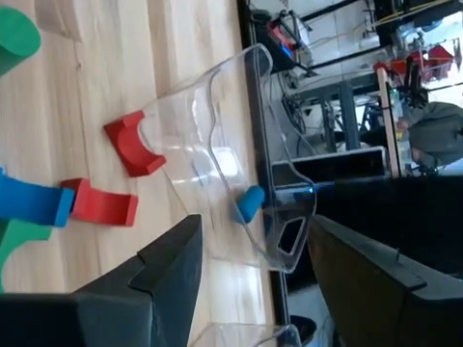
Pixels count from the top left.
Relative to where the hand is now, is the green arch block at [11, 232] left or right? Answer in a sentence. To reach the green arch block at [11, 232], the hand has to go left.
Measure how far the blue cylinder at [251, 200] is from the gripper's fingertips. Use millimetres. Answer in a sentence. The distance separating the blue cylinder at [251, 200] from the fingertips is 362 millimetres.
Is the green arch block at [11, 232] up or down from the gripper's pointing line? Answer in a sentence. For pointing at the green arch block at [11, 232], the required vertical shift in the gripper's frame is down.
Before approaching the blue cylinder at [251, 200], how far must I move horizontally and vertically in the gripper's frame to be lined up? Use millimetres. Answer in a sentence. In the tool frame, pointing the fingers straight at the blue cylinder at [251, 200] calls for a shift of 14 millimetres to the right and 146 millimetres down.
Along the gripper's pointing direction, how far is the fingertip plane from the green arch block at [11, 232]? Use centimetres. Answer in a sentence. Along where the gripper points, the separation between its tips and the green arch block at [11, 232] is 8.1 centimetres.
